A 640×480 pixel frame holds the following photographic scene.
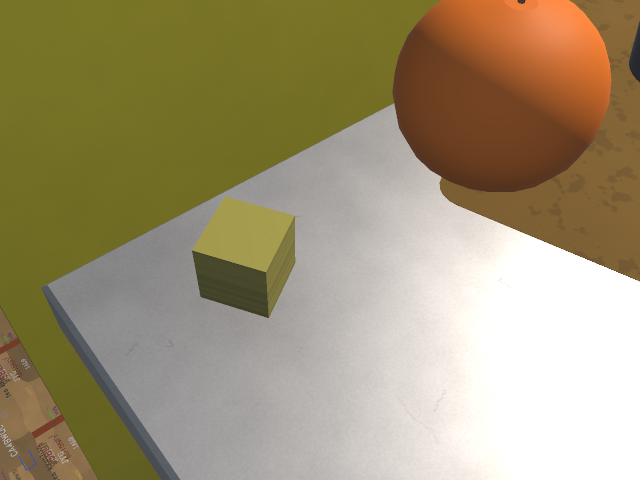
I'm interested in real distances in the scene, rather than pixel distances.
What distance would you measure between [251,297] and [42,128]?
235 mm

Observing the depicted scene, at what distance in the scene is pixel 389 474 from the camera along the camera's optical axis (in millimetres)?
202

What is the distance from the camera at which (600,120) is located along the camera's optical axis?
24.2 cm

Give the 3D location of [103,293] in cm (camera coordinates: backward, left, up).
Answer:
(-24.1, 7.5, -1.8)

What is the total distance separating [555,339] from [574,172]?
0.084 m

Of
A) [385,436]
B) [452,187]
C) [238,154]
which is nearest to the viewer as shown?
[385,436]

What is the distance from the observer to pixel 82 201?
456 mm

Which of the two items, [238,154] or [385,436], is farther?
[238,154]

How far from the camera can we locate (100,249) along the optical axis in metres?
0.494

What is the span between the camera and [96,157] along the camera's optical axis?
440 millimetres

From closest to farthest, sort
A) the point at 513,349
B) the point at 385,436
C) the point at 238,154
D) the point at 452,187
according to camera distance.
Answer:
the point at 385,436 → the point at 513,349 → the point at 452,187 → the point at 238,154

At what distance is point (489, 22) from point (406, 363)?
115 millimetres

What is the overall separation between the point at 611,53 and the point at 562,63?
136 millimetres

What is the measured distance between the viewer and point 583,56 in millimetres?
228

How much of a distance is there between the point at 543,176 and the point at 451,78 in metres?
0.050

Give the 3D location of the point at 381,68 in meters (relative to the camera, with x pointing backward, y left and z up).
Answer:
(-0.575, -0.051, 0.141)

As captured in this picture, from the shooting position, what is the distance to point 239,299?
0.233 meters

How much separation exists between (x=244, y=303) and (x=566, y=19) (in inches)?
5.62

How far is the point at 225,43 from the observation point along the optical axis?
0.451 metres

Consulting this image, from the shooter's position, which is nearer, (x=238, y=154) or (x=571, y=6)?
(x=571, y=6)

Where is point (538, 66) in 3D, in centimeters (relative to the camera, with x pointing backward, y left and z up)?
(-22.3, -7.0, 5.5)

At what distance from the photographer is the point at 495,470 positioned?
203 millimetres

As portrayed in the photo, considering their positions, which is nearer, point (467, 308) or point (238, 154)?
point (467, 308)
